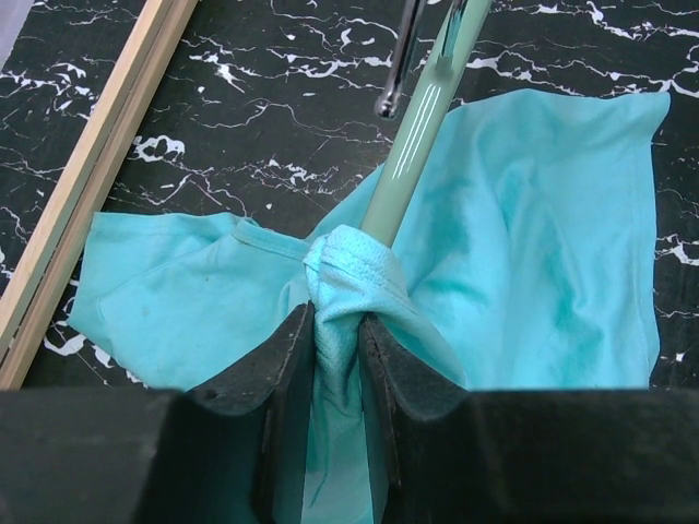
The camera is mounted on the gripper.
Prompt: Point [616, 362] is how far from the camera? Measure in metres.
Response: It's about 0.27 metres away.

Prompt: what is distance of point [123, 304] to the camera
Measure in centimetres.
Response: Approximately 31 centimetres.

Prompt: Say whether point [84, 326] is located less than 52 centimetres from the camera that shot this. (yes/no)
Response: Yes

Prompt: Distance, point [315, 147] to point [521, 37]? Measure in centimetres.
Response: My estimate is 19 centimetres.

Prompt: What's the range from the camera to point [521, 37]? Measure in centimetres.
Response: It's about 35 centimetres away.

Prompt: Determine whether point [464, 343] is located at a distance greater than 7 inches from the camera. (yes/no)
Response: Yes

